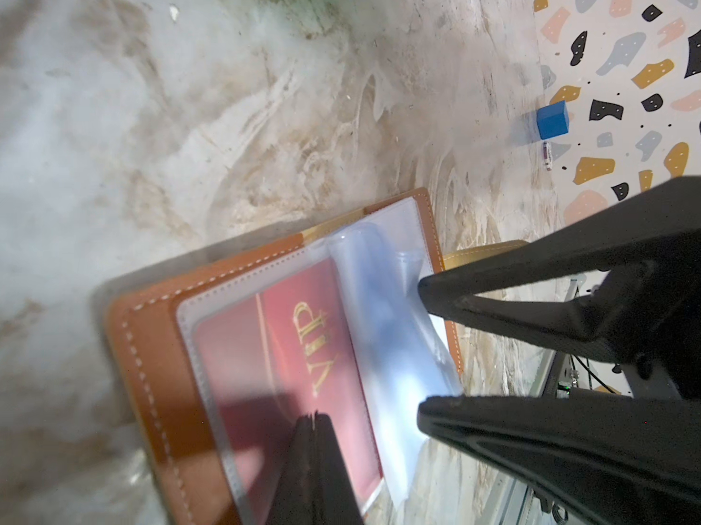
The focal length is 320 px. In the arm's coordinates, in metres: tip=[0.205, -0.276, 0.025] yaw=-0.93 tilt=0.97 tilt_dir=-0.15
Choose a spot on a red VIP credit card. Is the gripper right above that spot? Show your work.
Red VIP credit card: pixel (275, 347)
Spot straight below the gripper: (284, 420)
Gap right in the image ≈ -0.010 m
Gap up in the image ≈ 0.023 m
Image right, in the arm's axes = (cos(yaw), sin(yaw)) = (cos(-0.93), sin(-0.93)) = (0.598, -0.802)
Image up, in the arm's axes = (-sin(yaw), cos(yaw)) = (0.802, 0.598)
Move = gap right * image right + gap up * image up = -0.010 * (0.598, -0.802) + 0.023 * (0.802, 0.598) = (0.012, 0.022) m
New position = tip + move = (0.205, -0.276) + (0.012, 0.022) = (0.217, -0.254) m
Distance to move = sqrt(0.012^2 + 0.022^2) = 0.025 m
Lined up (within 0.02 m)? 0.025 >= 0.02, so no
